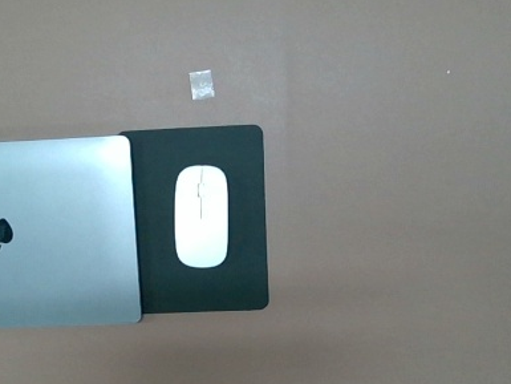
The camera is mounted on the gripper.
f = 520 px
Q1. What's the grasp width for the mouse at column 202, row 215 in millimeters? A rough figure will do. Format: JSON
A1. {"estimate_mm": 59}

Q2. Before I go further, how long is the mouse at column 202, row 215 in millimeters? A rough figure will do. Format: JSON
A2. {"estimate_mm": 114}

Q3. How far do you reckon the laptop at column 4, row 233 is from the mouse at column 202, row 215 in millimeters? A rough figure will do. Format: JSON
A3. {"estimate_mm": 221}

